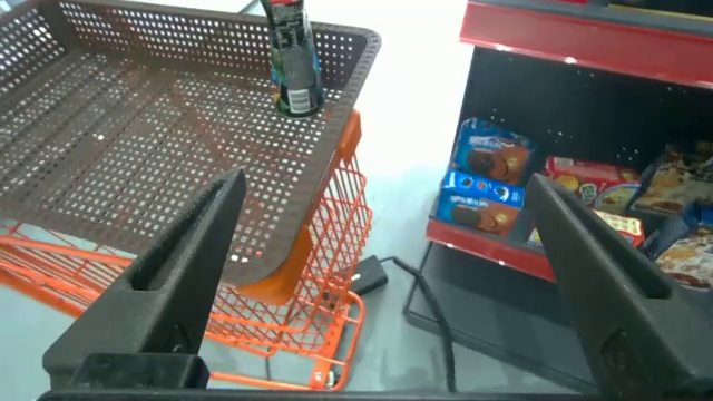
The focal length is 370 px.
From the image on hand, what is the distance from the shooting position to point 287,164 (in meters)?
0.430

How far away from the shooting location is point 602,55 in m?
0.365

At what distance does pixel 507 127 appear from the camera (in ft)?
2.574

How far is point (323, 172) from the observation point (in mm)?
326

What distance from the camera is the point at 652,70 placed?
0.353 meters

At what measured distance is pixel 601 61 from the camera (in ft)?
1.199

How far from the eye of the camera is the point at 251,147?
447mm

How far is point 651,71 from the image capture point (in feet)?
1.157
